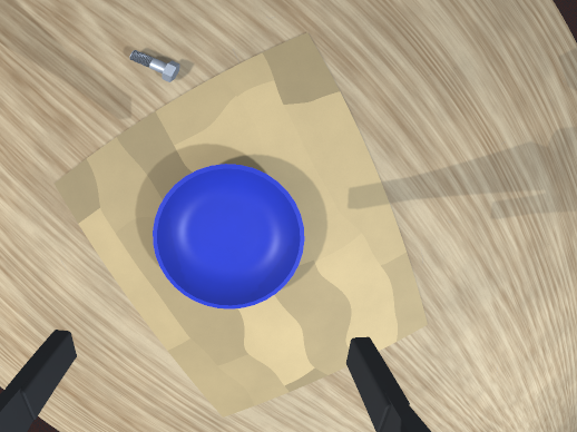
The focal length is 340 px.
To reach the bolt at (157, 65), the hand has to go left.
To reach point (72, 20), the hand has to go left.
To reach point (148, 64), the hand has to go left.
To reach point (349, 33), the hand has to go right.
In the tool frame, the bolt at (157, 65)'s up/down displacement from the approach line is 12.4 cm up.
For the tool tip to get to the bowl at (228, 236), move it 0.4 cm to the right, 0.4 cm up and 13.5 cm forward.
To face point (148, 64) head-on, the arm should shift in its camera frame up.
